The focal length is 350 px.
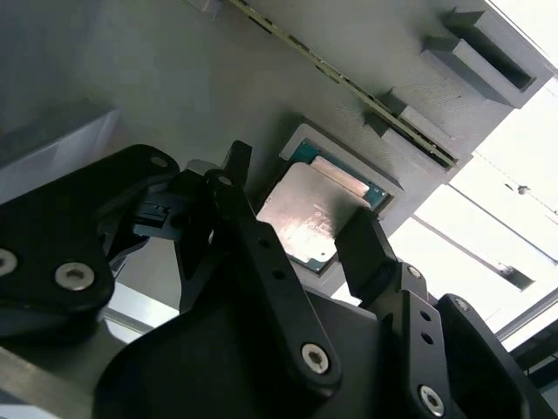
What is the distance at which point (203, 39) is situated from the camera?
0.444 ft

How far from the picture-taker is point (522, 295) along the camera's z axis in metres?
0.20

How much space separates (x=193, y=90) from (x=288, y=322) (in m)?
0.11

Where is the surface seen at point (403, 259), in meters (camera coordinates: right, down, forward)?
(0.070, 0.029, 0.192)

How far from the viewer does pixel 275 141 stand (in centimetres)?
15.4

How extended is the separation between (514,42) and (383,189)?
70 mm

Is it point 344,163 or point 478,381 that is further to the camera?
point 344,163

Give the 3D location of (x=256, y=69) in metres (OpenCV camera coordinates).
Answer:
(-0.009, -0.056, 0.140)

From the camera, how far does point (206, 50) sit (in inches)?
5.40

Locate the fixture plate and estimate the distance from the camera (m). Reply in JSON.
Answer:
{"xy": [174, 69], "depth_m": 0.141}

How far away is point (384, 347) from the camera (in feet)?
0.27

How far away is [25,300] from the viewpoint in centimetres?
5.3

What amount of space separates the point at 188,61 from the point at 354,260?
0.10 m

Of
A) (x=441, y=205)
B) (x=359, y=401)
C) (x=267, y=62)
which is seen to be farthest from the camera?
(x=441, y=205)

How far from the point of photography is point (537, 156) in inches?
6.47

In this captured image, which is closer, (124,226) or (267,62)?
(124,226)

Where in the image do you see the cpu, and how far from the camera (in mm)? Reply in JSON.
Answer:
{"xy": [314, 214], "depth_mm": 155}

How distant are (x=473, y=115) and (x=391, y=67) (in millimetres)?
42

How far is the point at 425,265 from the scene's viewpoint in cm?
19.4
